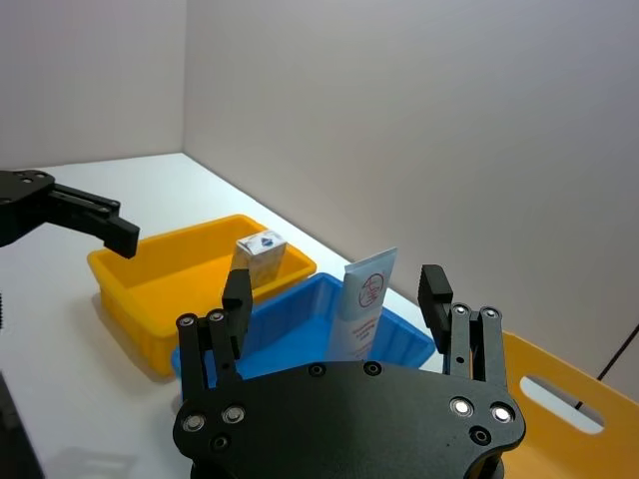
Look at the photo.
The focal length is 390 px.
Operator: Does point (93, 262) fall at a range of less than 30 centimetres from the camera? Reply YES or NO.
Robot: NO
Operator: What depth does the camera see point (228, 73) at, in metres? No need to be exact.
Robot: Maybe 0.80 metres.
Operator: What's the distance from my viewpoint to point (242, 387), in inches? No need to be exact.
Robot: Roughly 4 inches.
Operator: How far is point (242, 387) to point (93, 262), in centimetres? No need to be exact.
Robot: Roughly 43 centimetres in a straight line.
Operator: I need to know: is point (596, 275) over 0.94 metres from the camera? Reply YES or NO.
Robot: NO
